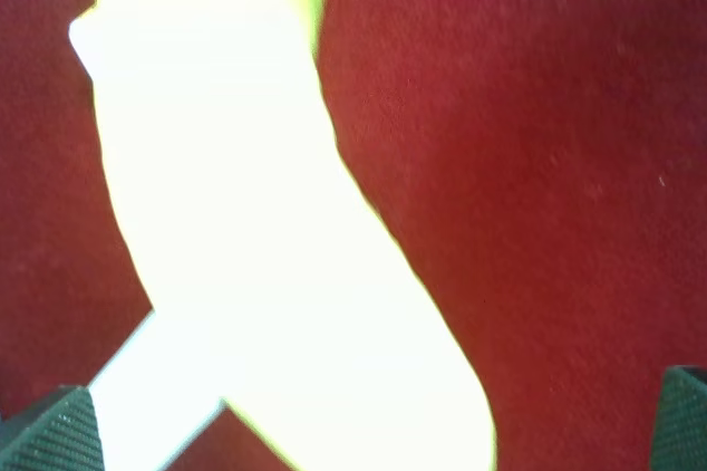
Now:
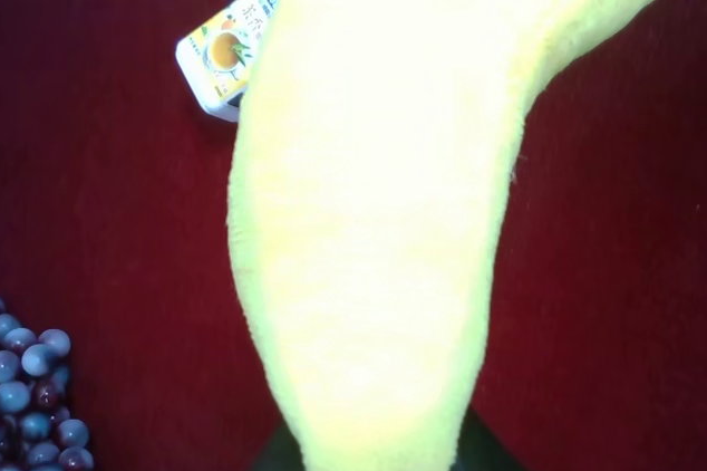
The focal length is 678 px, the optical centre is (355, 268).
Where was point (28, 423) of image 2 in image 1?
out of view
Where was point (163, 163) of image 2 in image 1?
[68, 154]
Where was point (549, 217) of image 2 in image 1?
[429, 184]
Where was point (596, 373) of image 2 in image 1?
[478, 323]
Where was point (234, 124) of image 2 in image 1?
hidden
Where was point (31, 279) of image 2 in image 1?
out of view
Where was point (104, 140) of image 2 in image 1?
[9, 135]
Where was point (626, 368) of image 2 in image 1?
[504, 317]
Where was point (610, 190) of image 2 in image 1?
[481, 157]
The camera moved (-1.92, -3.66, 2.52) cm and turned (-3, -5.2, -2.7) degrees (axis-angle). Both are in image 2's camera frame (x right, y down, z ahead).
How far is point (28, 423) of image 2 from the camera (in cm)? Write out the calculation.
Match in image 1: out of view, so can't triangulate
Estimated depth: about 37.2 cm
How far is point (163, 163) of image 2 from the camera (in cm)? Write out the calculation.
Match in image 1: (68, 154)
Lens distortion: small
Corrected for the turn = (68, 154) rotated by (3, 5.2, 2.7) degrees = (142, 110)
Shift in y = 110 - 163 = -53 px
Pixels from centre = 110 - 268 = -158 px
Depth = (focal length * move down - pixels from centre * move ahead) / shift = (678 * (-3.66) - (-158) * 2.52) / (-53) = (-2481.48 - (-398.16)) / (-53) = -2083.32 / (-53) = 39.3 cm
